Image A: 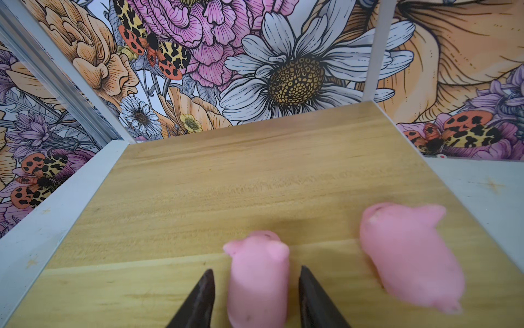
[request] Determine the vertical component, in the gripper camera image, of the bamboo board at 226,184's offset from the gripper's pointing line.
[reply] 0.9 centimetres up.
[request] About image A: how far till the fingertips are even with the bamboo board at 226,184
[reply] 7.5 centimetres.
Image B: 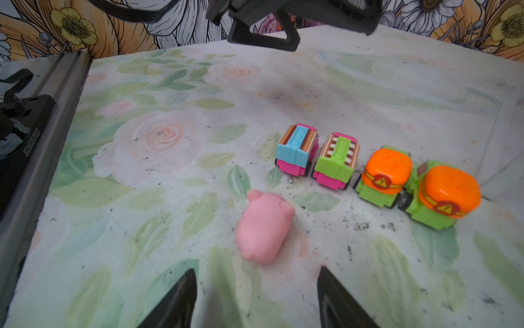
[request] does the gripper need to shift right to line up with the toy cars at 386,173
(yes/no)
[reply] Yes.
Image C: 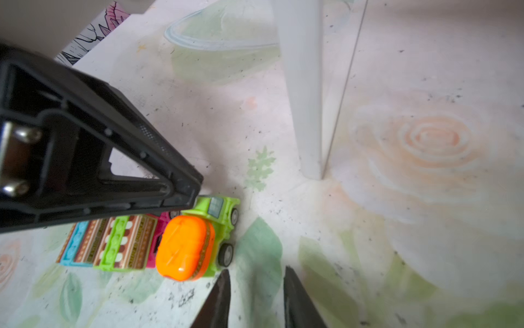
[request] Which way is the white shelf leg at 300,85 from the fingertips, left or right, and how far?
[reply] 1.6 centimetres to the right.
